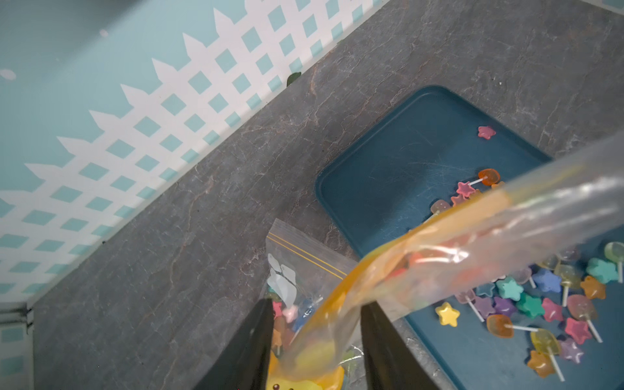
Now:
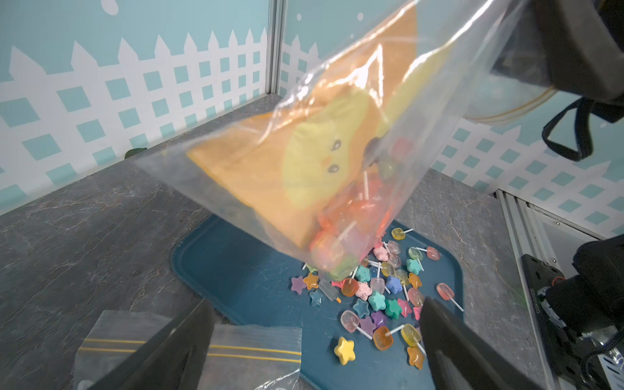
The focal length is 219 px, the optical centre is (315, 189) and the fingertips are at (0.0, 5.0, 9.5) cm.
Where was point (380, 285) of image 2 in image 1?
[523, 275]
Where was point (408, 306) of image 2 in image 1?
[558, 312]
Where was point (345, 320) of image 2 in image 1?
[458, 291]
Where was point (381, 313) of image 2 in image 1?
[510, 303]
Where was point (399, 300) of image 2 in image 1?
[547, 301]
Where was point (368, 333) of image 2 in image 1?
[480, 313]
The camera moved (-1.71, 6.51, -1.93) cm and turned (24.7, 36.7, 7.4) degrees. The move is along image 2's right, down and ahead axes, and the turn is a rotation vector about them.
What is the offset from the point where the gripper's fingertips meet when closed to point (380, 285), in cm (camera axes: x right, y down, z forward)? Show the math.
In image 1: (523, 275)
Lens distortion: small
Corrected for the turn = (523, 275) rotated by (-24.7, -36.7, -7.4) degrees = (373, 340)
Shift in y = 340 - 285 = 55 px
Pixels from centre = 340 - 189 = 151 px
Depth = (focal length · move down - pixels from centre · move ahead) / shift = (219 · 6.51 - 151 · (-1.93)) / 55 = (1425.69 - (-291.43)) / 55 = 1717.12 / 55 = 31.2 cm
Right of the camera ≈ 9.4 cm
Down from the camera ≈ 13.0 cm
From the fingertips = (right, down, depth) - fingertips = (9.4, 13.0, 31.2) - (0.0, 5.0, 9.5) = (9.4, 8.0, 21.7) cm
Would closing now pinch that exact spot? no
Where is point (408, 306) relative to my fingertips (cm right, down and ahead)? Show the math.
In image 1: (558, 312)
Lens distortion: small
Corrected for the turn = (558, 312) rotated by (-24.7, -36.7, -7.4) degrees = (402, 364)
Shift in y = 364 - 306 = 58 px
Pixels from centre = 364 - 189 = 175 px
Depth = (focal length · move down - pixels from centre · move ahead) / shift = (219 · 6.51 - 175 · (-1.93)) / 58 = (1425.69 - (-337.75)) / 58 = 1763.44 / 58 = 30.4 cm
Right of the camera ≈ 12.9 cm
Down from the camera ≈ 15.2 cm
From the fingertips = (right, down, depth) - fingertips = (12.9, 15.2, 30.4) - (0.0, 5.0, 9.5) = (12.9, 10.2, 20.9) cm
Would closing now pinch that exact spot? no
